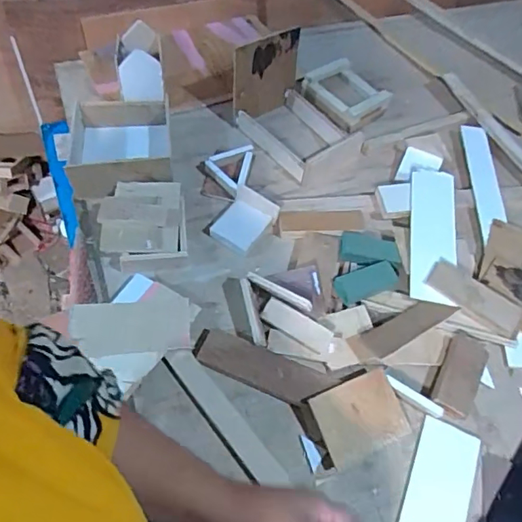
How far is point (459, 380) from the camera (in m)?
0.59
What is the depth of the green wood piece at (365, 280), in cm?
65.4
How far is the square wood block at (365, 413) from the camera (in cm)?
56.0
